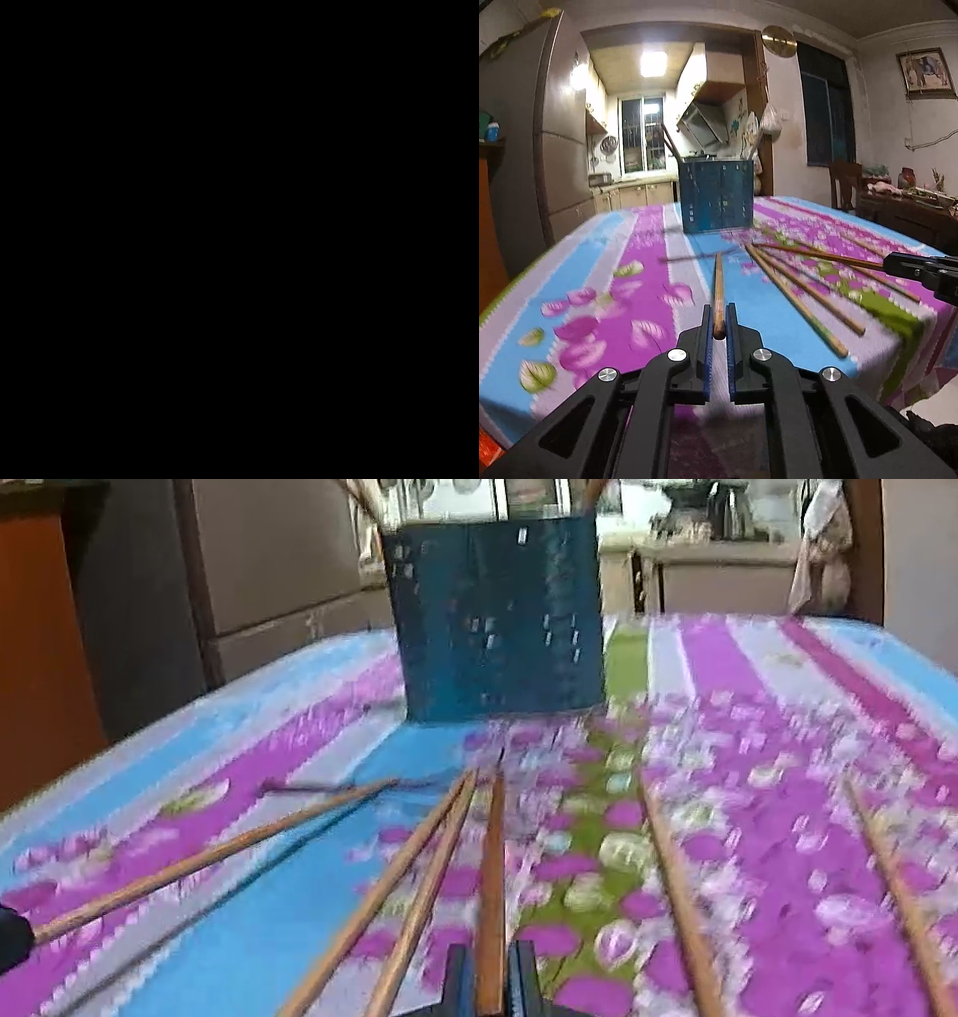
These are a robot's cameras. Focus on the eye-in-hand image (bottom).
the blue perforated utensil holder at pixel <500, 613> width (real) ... 14.3 cm
